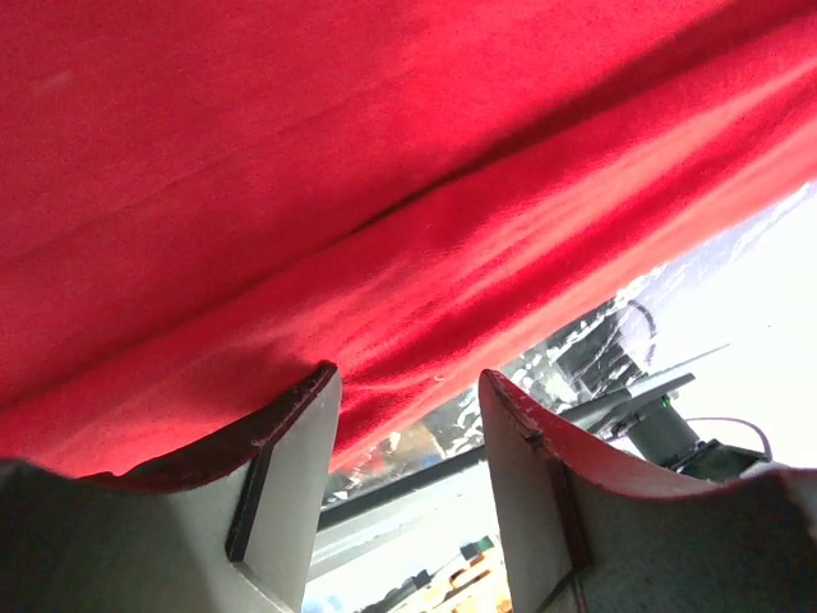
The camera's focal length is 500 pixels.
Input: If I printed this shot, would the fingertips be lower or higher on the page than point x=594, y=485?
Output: higher
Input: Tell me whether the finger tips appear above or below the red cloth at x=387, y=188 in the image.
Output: below
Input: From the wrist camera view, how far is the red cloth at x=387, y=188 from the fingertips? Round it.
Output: 0.06 meters
